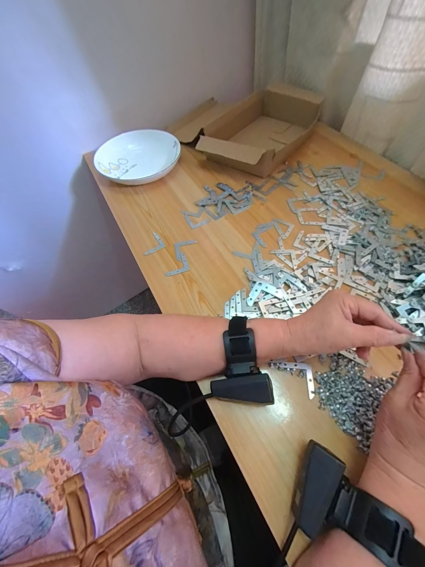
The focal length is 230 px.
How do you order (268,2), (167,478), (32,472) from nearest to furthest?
(32,472) → (167,478) → (268,2)

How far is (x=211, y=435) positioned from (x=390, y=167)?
88.5 cm

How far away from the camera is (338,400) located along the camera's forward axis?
11.02 inches

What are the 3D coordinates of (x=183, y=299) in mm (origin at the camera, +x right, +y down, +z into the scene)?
(-47, 27, 373)

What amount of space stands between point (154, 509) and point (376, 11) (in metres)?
0.926

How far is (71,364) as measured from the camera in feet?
0.683

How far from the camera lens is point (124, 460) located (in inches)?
6.95

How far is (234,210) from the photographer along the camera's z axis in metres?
0.478

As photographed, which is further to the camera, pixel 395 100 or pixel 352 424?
pixel 395 100

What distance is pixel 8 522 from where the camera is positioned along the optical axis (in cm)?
11.4

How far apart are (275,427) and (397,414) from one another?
127mm

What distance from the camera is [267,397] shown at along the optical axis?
0.824 ft

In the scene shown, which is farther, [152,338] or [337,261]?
[337,261]

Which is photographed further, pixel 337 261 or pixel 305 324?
pixel 337 261

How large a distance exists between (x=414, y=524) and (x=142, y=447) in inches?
8.96

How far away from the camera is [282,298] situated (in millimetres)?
350

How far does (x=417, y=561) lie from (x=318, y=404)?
0.127 meters

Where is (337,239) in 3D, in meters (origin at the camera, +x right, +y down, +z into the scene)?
(0.227, -0.080, 0.412)

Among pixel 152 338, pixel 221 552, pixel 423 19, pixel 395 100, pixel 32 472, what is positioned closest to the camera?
pixel 32 472

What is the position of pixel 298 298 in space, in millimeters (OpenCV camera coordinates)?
(132, 23, 350)

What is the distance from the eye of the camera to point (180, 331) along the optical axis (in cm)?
27.8

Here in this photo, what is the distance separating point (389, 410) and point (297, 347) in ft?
0.316

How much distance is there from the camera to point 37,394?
6.08 inches
